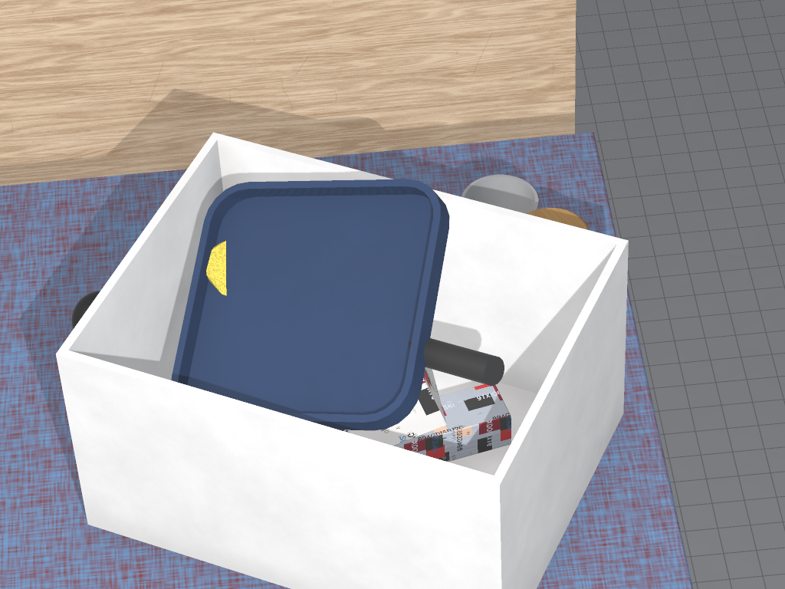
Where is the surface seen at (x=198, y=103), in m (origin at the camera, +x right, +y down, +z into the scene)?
(-0.213, -0.210, 2.926)

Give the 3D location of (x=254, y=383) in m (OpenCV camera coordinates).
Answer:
(-0.119, 0.076, 2.280)

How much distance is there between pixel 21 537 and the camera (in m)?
2.371

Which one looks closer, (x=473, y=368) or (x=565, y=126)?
(x=473, y=368)

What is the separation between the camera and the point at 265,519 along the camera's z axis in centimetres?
226.2

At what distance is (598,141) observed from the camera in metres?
4.087

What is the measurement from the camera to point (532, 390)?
8.090 feet

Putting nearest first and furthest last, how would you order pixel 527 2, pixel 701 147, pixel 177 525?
pixel 177 525, pixel 527 2, pixel 701 147

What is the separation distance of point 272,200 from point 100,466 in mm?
278

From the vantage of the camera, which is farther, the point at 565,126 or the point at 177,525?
the point at 565,126

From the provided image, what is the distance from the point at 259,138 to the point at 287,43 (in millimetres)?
138

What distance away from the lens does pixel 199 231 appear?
2426 millimetres

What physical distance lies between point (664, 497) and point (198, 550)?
0.417m

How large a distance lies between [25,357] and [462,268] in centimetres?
44.4

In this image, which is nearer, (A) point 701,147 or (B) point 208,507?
(B) point 208,507

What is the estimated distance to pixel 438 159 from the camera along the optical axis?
2.707 m

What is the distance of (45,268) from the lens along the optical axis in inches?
103.03

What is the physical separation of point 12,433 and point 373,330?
1.339 ft

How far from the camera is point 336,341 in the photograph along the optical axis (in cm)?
226.2

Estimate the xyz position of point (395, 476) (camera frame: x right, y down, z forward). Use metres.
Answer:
(0.003, 0.147, 2.148)

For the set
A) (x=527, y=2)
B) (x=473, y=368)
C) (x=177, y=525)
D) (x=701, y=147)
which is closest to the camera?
(x=473, y=368)

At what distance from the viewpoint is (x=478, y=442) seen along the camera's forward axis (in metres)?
2.405

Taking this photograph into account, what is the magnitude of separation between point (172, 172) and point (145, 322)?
1.239ft
